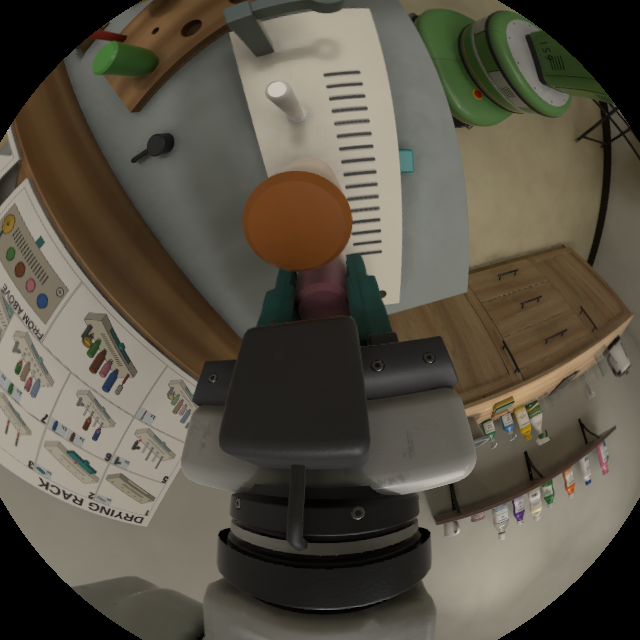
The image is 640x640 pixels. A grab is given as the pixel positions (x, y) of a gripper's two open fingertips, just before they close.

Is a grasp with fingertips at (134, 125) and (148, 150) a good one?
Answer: No

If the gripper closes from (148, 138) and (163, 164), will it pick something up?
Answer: Yes

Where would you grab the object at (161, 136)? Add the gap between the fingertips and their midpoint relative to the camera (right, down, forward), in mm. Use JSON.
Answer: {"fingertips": [[131, 164], [182, 138]], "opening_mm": 88, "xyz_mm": [-196, -199, 153]}

